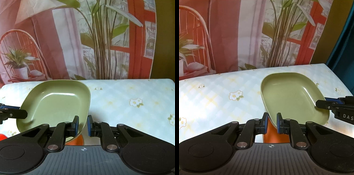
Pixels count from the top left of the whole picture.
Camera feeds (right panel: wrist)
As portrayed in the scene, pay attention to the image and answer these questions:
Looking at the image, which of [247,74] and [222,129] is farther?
[247,74]

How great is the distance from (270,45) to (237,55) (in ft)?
0.446

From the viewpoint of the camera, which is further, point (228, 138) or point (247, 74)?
point (247, 74)

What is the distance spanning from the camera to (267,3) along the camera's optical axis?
9.84 inches

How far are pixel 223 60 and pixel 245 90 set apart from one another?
185 millimetres

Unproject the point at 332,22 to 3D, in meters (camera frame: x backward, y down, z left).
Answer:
(-0.339, -0.328, -0.316)

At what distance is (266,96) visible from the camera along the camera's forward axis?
199 mm

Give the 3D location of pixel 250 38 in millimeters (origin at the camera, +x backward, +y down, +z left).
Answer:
(-344, -183, 62)

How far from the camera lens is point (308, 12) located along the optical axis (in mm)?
292

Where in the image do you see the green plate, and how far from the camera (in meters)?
(291,97), 0.211 meters

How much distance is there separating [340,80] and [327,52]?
8.36 inches

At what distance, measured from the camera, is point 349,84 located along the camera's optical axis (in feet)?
1.291

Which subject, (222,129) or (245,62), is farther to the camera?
(245,62)

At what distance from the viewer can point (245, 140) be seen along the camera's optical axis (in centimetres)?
6.3

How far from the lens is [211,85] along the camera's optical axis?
0.981 feet

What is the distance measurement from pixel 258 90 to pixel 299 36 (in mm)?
288

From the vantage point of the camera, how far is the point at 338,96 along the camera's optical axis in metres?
0.337

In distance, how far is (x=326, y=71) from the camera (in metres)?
0.458

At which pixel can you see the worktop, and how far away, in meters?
(206, 102), 0.251 meters
